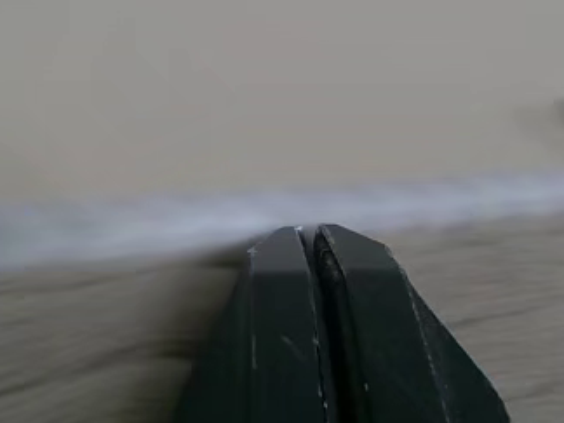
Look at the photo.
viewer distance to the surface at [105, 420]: 0.081 meters
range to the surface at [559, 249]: 0.120 meters
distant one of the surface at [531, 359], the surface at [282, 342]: the surface at [531, 359]
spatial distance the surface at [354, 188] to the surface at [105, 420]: 0.053 meters
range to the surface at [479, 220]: 0.116 meters
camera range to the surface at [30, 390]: 0.080 meters
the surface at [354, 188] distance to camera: 0.111 meters
